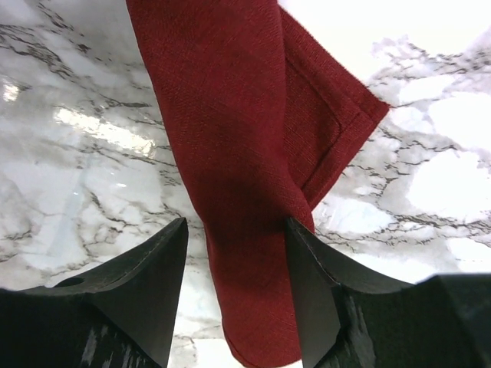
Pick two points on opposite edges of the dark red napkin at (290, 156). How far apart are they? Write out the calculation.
Actual span: about 10.2 cm
Edge pixels: (186, 188), (370, 133)
Span in the image = sqrt((370 - 186)^2 + (188 - 133)^2) = 192 px
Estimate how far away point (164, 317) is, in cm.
10.8
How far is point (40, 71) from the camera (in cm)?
14.0
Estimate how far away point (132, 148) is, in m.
0.16
